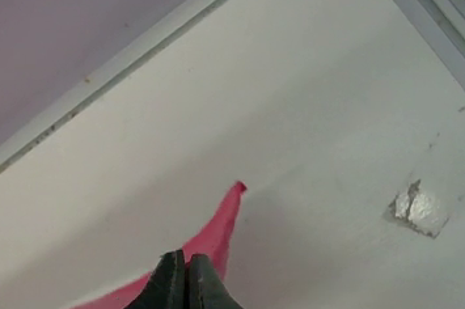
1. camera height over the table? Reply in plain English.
It's 454 millimeters up.
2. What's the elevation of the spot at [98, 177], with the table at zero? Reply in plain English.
It's 0 millimeters up.
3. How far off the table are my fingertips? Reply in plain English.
The tips are 313 millimeters up.
